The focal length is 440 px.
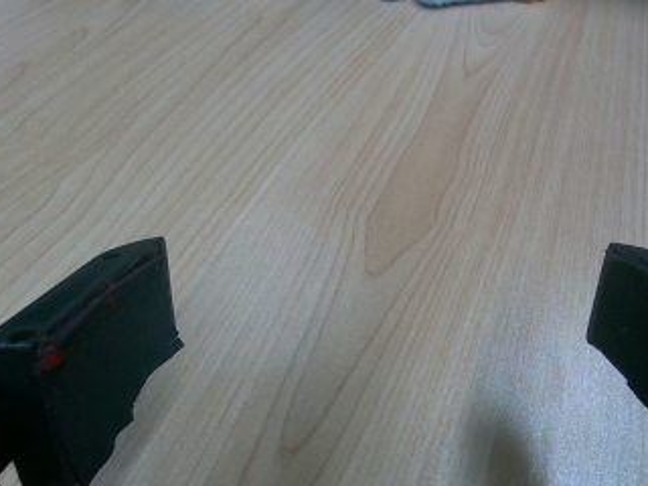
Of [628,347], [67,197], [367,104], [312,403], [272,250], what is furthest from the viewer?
[367,104]

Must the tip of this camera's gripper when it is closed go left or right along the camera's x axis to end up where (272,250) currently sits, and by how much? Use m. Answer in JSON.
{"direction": "left", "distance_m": 0.032}

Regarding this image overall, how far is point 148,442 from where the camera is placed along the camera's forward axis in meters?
0.111

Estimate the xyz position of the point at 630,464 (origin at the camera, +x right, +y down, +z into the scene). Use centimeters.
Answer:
(7.3, 5.3, 10.1)

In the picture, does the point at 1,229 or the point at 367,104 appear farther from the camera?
the point at 367,104

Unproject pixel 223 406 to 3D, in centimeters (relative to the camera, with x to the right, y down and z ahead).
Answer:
(-2.6, 4.3, 11.6)

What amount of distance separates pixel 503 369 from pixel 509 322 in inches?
0.60

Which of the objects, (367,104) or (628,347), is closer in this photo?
(628,347)

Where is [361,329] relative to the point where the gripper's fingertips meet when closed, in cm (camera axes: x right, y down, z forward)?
(-0.3, 1.9, 1.6)

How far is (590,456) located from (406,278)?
0.217 ft

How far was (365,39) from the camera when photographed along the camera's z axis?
238 millimetres

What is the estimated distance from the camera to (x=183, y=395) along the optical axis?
0.119m

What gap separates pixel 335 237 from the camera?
15.1 cm

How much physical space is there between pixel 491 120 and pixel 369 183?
0.067m

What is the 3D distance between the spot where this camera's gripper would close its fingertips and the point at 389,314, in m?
0.025

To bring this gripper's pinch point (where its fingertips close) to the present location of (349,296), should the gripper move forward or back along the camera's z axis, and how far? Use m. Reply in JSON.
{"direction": "forward", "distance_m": 0.023}

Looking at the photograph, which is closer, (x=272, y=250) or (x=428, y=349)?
(x=428, y=349)

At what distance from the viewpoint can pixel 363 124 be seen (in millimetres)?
191

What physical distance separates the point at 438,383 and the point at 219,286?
2.84 inches

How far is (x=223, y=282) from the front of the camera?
14.2 centimetres

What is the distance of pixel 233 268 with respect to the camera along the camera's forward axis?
0.145m

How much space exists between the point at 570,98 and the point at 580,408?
147 mm

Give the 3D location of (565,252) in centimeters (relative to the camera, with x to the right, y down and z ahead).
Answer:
(8.0, 0.3, 14.2)

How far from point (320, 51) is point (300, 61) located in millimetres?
14

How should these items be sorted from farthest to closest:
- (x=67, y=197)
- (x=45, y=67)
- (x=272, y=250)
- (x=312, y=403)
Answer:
(x=45, y=67), (x=67, y=197), (x=272, y=250), (x=312, y=403)

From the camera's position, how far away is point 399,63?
22.0cm

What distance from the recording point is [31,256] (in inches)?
6.04
